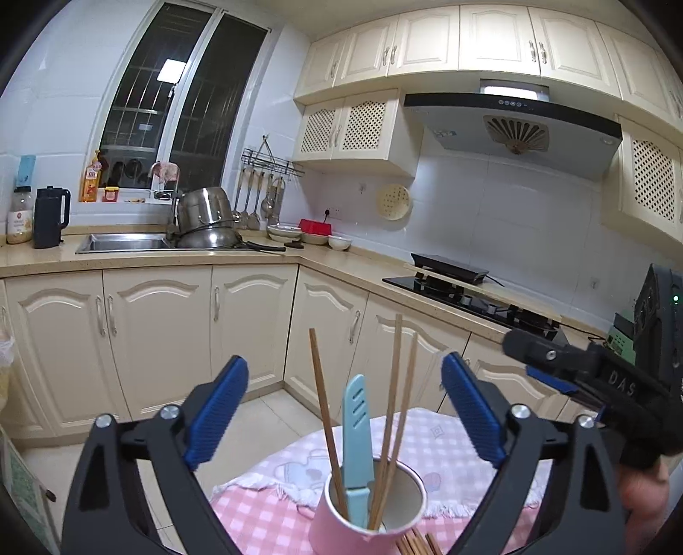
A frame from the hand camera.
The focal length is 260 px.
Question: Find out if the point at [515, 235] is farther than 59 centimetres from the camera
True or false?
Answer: true

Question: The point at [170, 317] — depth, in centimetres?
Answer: 79.9

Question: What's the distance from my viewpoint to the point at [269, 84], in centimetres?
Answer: 126.1

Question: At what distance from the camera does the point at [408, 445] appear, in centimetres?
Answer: 32.3

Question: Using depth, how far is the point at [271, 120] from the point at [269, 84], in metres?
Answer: 0.262

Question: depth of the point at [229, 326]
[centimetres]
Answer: 102.0

